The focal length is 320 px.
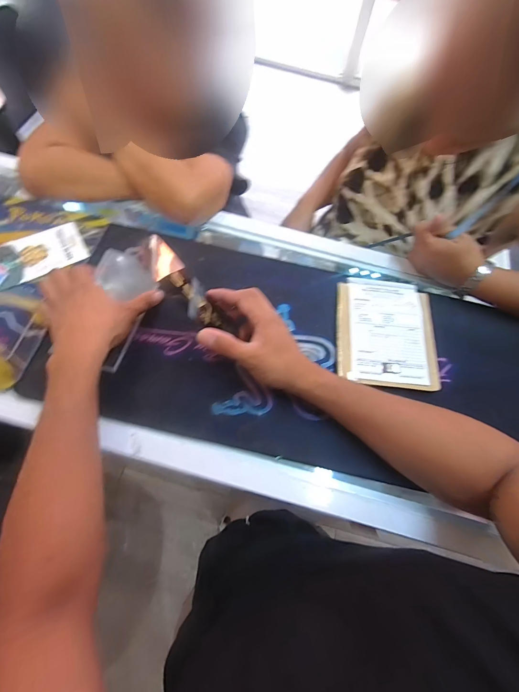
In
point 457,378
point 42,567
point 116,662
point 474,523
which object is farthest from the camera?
point 116,662

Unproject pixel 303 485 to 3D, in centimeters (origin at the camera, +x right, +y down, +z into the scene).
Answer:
(5.4, 17.0, 38.8)

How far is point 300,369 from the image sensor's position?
369 mm

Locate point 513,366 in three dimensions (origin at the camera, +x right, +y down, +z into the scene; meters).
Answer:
(0.369, 0.029, 0.462)

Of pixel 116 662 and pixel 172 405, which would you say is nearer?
pixel 172 405

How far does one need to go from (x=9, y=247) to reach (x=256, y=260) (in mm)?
374

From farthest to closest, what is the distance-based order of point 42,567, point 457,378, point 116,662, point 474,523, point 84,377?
point 116,662 → point 457,378 → point 474,523 → point 84,377 → point 42,567

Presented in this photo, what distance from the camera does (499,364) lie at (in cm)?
46.7

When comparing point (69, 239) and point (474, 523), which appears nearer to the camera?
point (474, 523)

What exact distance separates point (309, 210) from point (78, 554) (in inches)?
30.98

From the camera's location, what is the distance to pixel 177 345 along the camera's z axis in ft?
1.444

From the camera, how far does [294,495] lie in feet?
1.251

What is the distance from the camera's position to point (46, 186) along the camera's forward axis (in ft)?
1.677

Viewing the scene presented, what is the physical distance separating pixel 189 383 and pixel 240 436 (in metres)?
0.096

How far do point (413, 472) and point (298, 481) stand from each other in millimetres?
132

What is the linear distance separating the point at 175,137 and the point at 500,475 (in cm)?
65.6

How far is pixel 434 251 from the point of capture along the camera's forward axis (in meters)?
0.465

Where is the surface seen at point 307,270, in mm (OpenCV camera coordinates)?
(77, -122, 517)

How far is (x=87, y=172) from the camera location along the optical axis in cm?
50.5

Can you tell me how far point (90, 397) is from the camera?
34.0 cm

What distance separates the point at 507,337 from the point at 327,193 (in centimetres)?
49.8

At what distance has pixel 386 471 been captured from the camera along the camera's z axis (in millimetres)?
380

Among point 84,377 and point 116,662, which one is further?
point 116,662
